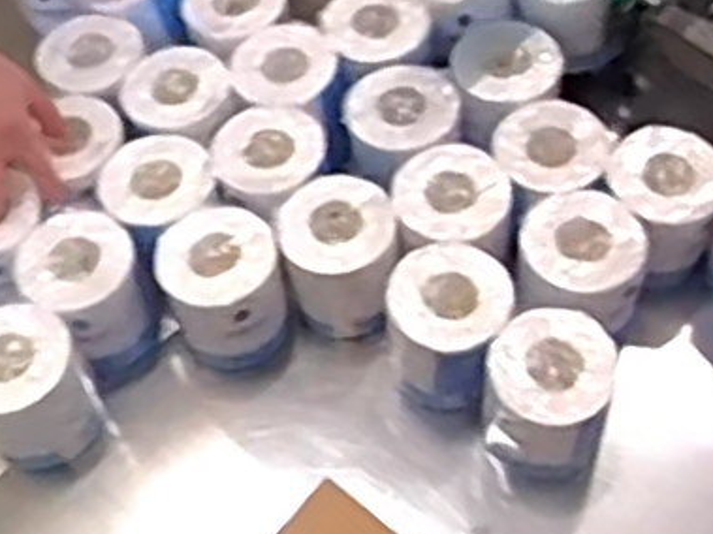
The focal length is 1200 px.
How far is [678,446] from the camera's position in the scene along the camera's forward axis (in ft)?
3.29

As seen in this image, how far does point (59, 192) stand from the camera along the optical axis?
1.04 m

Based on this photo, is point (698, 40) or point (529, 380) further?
point (698, 40)

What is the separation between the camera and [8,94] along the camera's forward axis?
1.03 meters

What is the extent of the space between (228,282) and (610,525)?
370 mm

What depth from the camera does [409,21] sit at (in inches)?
44.68

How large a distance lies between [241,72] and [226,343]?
0.860ft

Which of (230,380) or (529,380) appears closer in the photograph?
(529,380)

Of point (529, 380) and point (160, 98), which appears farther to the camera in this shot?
point (160, 98)

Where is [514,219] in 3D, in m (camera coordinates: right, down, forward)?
(0.131, -0.040, 0.999)

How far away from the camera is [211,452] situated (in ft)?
3.44

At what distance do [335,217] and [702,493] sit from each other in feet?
1.25

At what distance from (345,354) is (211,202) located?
0.18 metres

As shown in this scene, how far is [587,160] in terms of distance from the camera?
1030 millimetres

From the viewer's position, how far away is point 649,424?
3.292 ft

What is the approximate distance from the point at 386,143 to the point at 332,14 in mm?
161

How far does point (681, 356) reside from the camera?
39.80 inches

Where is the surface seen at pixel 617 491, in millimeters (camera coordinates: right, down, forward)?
(216, 185, 994)

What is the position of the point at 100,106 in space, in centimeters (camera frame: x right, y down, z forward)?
(-23.1, -14.6, 109.1)

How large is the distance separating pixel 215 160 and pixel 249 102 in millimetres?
76

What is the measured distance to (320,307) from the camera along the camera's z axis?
1.03 m
